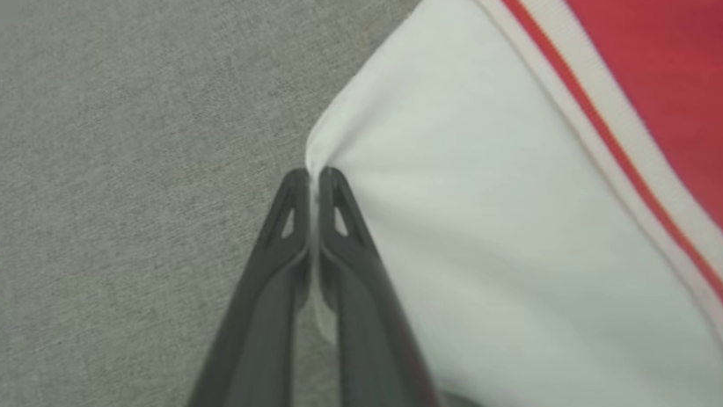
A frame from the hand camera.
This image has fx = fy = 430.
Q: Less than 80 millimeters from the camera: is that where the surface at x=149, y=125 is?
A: no
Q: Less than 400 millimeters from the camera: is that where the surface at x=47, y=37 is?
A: yes
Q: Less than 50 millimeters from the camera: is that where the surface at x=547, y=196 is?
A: no
